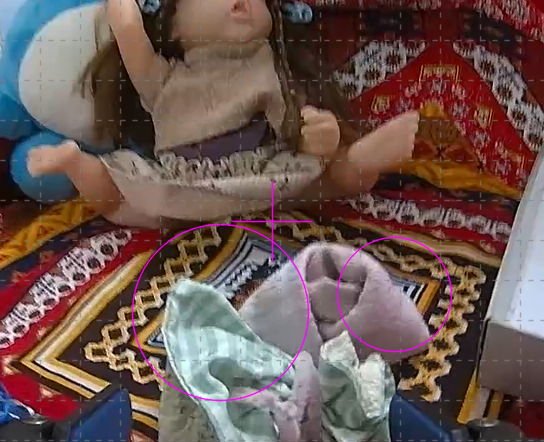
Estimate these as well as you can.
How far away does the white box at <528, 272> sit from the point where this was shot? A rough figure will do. 25 cm
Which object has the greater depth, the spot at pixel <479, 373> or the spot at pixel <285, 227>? The spot at pixel <285, 227>
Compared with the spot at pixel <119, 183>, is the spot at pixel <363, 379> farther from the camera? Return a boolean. False
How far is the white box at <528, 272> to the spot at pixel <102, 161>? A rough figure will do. 28 cm
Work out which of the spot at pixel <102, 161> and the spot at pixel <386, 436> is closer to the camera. The spot at pixel <386, 436>
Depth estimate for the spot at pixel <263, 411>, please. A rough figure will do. 15 cm
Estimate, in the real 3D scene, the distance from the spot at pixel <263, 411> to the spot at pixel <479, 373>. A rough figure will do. 9 cm
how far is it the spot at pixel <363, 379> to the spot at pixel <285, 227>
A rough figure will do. 16 cm
